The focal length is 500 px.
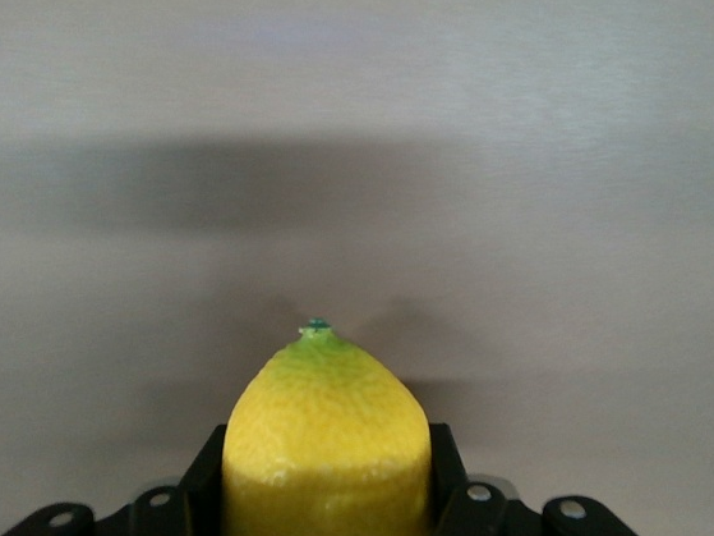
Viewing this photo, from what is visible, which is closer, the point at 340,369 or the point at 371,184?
the point at 340,369

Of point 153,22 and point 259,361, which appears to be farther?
point 259,361

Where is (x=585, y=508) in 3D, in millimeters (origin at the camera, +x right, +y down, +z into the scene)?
(48, 51, 103)

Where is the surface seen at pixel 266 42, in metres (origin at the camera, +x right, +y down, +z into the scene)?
(-0.027, -0.066, 0.144)

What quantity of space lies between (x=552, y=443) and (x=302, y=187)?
0.122 m

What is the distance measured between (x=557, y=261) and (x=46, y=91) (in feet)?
0.548

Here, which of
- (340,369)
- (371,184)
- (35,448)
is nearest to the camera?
(340,369)

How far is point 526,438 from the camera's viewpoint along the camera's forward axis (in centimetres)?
17.0

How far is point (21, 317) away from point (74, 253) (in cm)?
3.2

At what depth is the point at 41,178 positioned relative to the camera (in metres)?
0.158

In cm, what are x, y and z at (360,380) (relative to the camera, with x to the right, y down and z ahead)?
(0.1, 2.9, 13.0)

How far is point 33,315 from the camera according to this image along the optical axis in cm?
17.0

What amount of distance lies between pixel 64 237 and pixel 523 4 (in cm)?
15.9

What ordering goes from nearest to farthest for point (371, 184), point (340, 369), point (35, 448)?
1. point (340, 369)
2. point (371, 184)
3. point (35, 448)

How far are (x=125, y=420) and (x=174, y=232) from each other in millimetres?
72

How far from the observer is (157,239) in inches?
6.34

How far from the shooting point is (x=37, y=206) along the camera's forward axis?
0.161 meters

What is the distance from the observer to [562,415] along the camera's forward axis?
167mm

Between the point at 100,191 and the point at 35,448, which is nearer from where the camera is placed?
the point at 100,191

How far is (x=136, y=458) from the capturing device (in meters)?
0.181

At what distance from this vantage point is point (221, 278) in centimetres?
16.3

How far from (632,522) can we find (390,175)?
0.498ft

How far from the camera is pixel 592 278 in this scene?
0.156 metres
